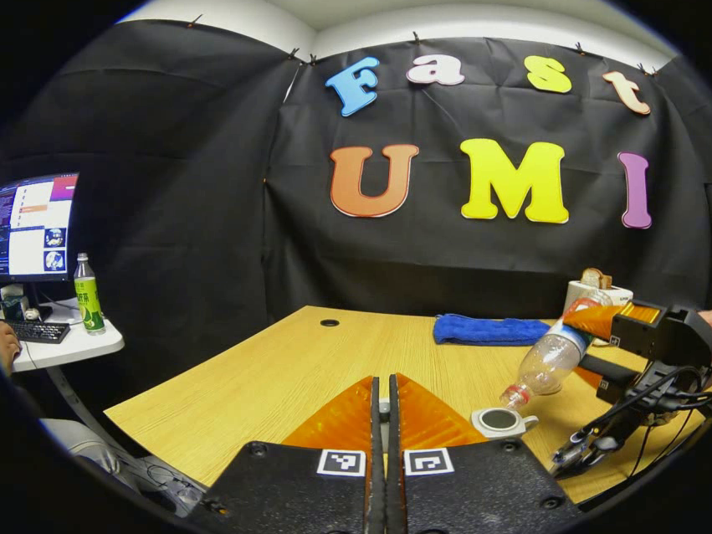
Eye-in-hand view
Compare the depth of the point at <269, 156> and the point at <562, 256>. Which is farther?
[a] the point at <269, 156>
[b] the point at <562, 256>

[a]

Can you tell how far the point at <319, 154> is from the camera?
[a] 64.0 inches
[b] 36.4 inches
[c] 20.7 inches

[b]

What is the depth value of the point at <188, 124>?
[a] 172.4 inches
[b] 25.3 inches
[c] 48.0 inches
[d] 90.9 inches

[b]

